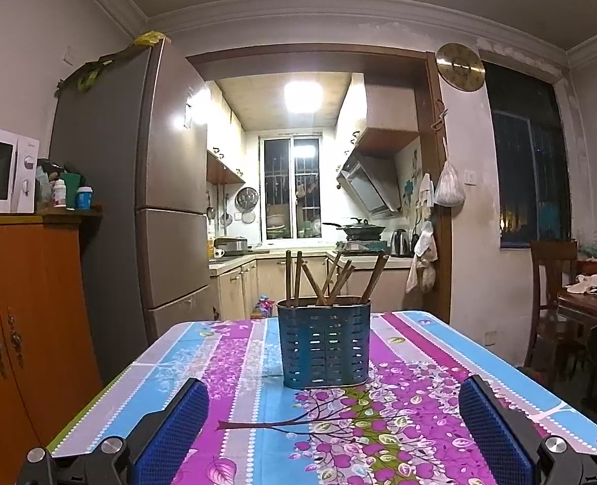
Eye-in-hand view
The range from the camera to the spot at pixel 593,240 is 57.2 in.
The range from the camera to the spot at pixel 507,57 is 62.8 in.
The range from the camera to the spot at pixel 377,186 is 99.4 in.
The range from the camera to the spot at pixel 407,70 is 70.5 in.
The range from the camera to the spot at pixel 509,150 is 66.2 in.
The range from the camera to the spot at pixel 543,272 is 63.1 in.
